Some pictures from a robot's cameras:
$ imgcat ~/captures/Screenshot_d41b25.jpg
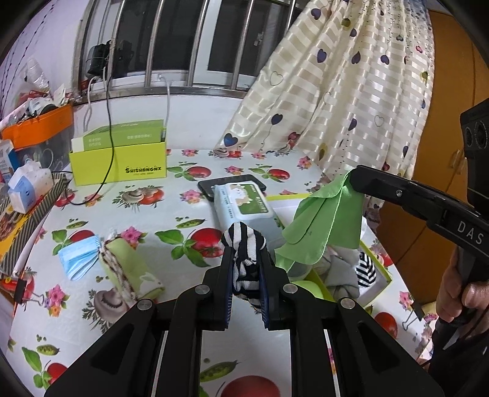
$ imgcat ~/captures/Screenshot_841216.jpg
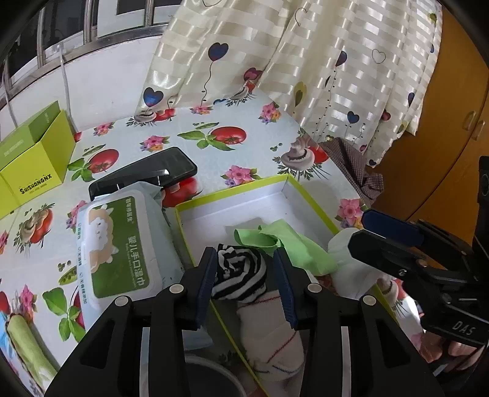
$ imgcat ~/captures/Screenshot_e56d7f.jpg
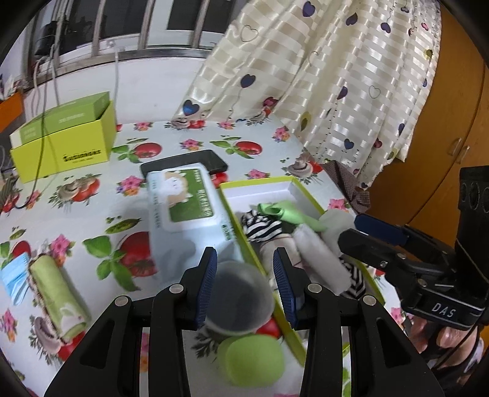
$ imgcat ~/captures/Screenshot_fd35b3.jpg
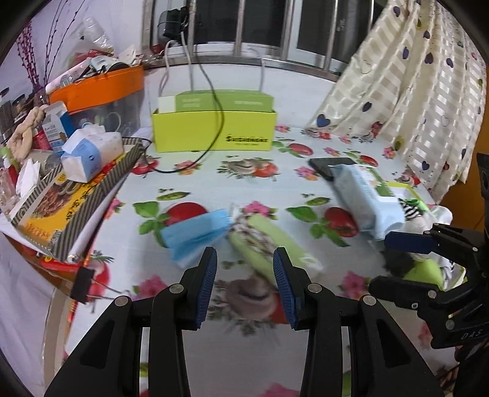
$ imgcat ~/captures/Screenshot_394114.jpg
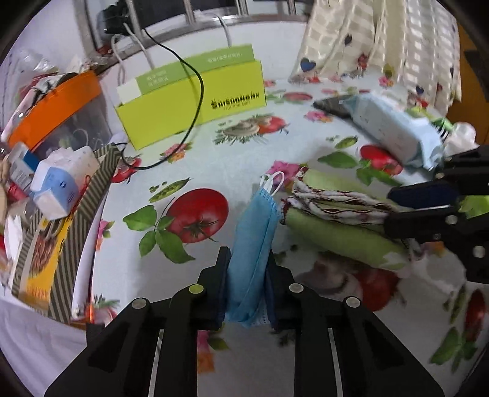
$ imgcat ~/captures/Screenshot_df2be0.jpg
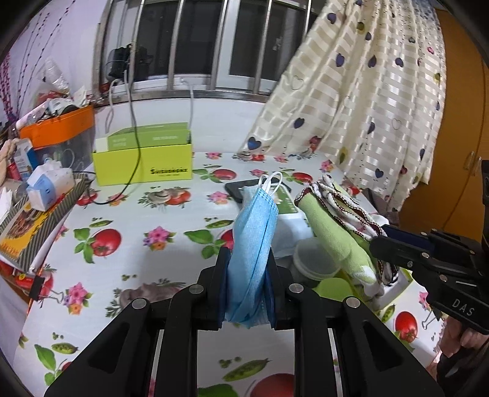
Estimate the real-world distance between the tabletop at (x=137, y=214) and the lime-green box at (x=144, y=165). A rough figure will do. 14 centimetres
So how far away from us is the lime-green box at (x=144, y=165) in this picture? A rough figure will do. 41 centimetres
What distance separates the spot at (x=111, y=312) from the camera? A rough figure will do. 17 centimetres
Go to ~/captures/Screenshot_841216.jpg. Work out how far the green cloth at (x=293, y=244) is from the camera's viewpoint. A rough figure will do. 15 centimetres
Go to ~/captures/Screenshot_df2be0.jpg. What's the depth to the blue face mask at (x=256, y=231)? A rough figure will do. 11 centimetres
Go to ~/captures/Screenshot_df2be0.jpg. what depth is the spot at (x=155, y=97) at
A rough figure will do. 48 centimetres
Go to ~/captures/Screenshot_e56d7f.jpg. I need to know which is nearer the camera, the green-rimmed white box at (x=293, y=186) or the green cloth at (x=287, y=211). The green cloth
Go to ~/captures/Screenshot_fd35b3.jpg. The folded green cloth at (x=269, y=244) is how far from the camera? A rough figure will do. 19 centimetres
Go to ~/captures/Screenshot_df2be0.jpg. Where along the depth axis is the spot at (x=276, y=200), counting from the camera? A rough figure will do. 32 centimetres
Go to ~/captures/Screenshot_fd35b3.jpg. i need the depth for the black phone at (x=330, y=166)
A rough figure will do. 36 centimetres
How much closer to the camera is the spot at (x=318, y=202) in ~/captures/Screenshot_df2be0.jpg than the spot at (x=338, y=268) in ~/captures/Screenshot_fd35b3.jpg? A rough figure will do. 7 centimetres
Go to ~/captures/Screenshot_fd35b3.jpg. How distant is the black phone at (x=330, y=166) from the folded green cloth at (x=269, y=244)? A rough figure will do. 25 centimetres
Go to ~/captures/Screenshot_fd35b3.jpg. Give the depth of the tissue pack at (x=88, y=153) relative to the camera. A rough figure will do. 27 centimetres
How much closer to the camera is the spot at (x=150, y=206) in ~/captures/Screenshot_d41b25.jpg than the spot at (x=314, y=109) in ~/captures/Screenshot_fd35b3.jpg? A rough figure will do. 17 centimetres
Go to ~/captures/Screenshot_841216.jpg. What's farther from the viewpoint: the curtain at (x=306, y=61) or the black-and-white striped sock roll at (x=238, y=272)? The curtain
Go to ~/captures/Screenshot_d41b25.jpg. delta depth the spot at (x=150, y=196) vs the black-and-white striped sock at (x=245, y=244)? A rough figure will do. 26 centimetres
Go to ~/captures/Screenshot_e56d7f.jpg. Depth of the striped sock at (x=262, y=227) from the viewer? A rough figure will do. 22 centimetres
